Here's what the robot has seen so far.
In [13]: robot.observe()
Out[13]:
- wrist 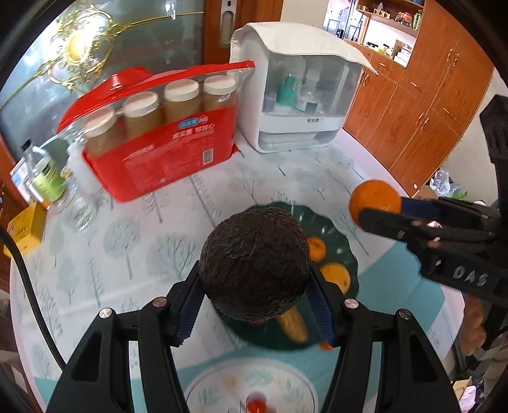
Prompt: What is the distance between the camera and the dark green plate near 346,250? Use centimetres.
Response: 30.2

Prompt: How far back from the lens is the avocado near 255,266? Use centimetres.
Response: 7.9

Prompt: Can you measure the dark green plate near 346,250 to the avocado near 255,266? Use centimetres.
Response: 27.7

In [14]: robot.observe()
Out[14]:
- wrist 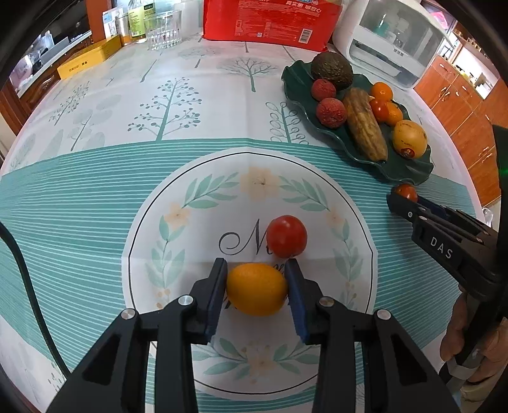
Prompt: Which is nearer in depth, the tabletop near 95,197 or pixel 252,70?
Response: tabletop near 95,197

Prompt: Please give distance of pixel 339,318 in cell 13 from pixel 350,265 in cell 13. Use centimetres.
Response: 25.8

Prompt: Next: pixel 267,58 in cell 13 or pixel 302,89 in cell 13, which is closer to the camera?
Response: pixel 267,58 in cell 13

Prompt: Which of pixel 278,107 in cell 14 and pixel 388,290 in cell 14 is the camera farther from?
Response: pixel 278,107 in cell 14

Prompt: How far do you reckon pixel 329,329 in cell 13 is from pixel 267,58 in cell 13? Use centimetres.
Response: 35.4

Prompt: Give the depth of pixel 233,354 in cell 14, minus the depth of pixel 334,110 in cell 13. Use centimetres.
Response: -27.6

